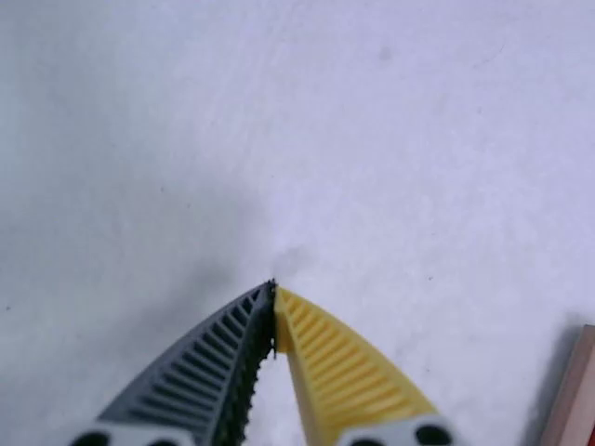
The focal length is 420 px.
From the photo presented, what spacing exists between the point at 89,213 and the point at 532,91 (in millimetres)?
170

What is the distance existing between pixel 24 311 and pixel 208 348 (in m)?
0.084

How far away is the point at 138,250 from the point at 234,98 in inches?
2.53

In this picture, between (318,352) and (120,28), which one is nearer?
(318,352)

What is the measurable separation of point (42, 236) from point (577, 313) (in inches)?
7.64

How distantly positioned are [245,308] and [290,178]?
0.055m

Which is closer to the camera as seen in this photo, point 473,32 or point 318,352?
point 318,352

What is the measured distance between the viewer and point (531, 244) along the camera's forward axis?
158 millimetres

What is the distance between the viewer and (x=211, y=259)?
0.148m

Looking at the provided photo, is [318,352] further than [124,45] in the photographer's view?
No

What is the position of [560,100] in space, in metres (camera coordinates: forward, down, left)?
(0.163, -0.048, -0.102)

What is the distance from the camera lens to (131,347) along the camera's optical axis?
0.470 ft

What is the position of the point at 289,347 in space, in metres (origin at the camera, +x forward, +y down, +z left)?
(0.107, 0.032, 0.002)

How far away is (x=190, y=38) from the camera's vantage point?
0.155 metres

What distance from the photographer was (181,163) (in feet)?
0.493

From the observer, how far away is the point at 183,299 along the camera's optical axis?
14.6 centimetres

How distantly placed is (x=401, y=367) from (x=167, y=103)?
126 mm

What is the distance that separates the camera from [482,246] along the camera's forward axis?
156 mm

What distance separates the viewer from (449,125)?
0.522ft

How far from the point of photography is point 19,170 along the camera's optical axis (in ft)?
0.480

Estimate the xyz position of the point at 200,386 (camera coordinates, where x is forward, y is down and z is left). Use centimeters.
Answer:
(8.6, 3.4, 2.0)
